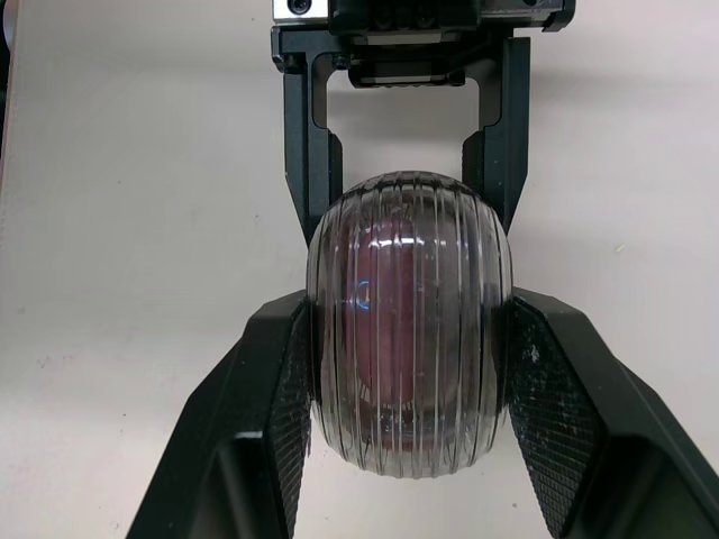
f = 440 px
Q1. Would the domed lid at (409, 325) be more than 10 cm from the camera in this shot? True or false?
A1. False.

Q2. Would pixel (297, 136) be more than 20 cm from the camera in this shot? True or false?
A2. False.

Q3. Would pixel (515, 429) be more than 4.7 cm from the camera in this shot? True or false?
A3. True.

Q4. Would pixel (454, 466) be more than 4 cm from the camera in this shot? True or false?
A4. True.

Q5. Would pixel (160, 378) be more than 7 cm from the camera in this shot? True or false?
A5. True.

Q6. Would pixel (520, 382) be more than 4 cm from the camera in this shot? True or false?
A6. True.

